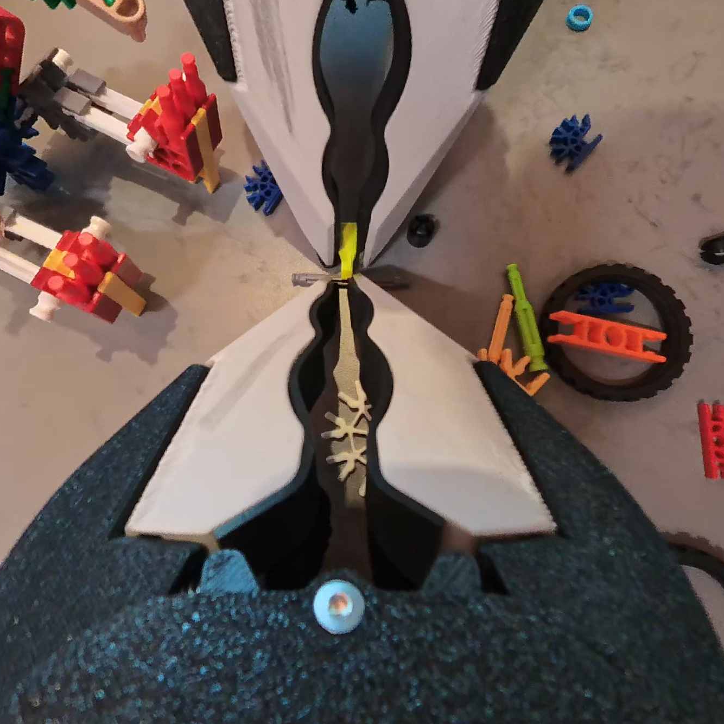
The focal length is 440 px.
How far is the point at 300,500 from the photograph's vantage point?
0.234 ft

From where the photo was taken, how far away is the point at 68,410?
148mm

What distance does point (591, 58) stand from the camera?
16.4cm

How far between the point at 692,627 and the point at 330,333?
0.098m

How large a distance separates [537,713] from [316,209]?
11.5 cm

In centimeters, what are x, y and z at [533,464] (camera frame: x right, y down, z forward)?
(2.8, 1.6, 7.6)

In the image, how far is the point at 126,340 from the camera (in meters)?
0.151

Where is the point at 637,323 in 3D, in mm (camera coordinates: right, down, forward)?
(93, -14, 151)

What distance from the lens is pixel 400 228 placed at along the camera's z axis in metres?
0.156

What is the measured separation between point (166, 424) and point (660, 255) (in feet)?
0.545

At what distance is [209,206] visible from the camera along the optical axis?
15.7 cm

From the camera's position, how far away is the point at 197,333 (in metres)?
0.151

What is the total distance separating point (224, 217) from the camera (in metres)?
0.157

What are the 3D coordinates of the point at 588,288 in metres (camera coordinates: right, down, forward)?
(0.076, -0.026, 0.148)

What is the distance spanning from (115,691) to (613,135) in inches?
7.98

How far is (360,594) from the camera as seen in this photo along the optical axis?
2.19 inches
